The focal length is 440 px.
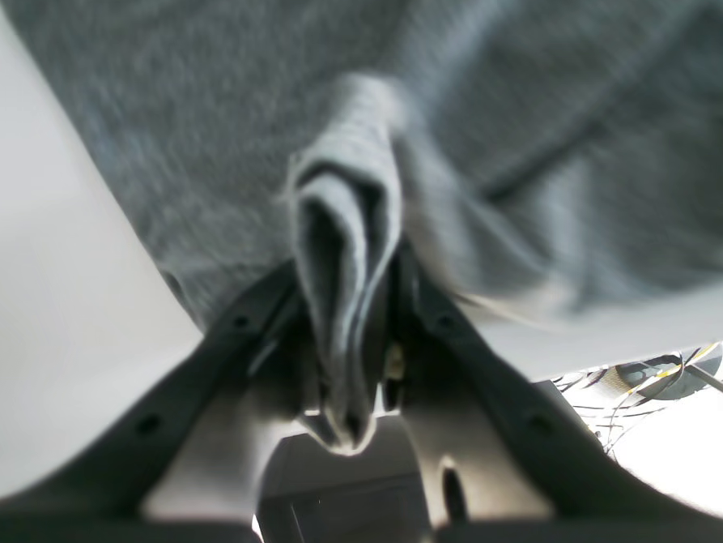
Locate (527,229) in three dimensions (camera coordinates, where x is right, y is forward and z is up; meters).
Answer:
(0.063, 0.169, 0.016)

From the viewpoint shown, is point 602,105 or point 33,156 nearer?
point 602,105

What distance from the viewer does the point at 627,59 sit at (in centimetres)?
15.8

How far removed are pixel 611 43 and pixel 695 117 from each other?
0.141 ft

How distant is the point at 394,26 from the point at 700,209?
13.3 cm

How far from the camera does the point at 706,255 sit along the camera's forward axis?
0.570ft

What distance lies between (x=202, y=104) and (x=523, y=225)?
13.3 cm

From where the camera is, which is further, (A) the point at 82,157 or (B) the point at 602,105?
(A) the point at 82,157

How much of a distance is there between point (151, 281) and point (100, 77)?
0.092 m

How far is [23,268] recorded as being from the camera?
0.219 m

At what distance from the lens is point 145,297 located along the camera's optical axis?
0.714 ft

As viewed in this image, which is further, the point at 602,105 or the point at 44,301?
the point at 44,301

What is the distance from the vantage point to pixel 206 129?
0.573 feet

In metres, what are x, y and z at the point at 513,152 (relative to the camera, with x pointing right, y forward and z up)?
(0.056, 0.166, 0.044)

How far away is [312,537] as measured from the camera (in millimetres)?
584

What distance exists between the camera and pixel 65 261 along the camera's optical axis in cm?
21.6

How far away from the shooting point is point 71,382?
233 mm

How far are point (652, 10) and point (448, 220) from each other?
10.2 centimetres

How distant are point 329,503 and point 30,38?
56.5cm

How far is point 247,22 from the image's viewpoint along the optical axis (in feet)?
0.542

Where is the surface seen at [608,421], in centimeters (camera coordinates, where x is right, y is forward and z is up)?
(56.8, 101.6, -34.4)
